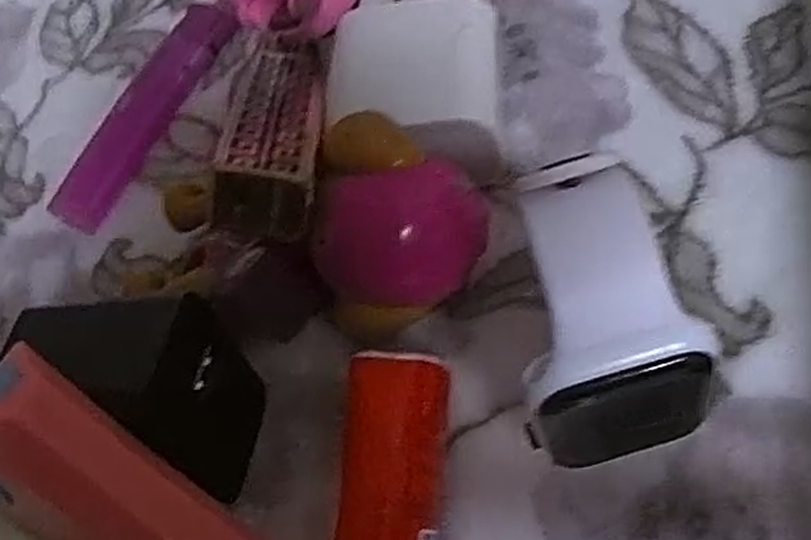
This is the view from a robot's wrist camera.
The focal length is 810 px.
Query: Tallying items from right to left across the image, does the white smartwatch get tallied before the magenta ball?
Result: Yes.
Query: If the white smartwatch were pushed to the left in the image, would it end up nearer the photo's centre?
Result: Yes.
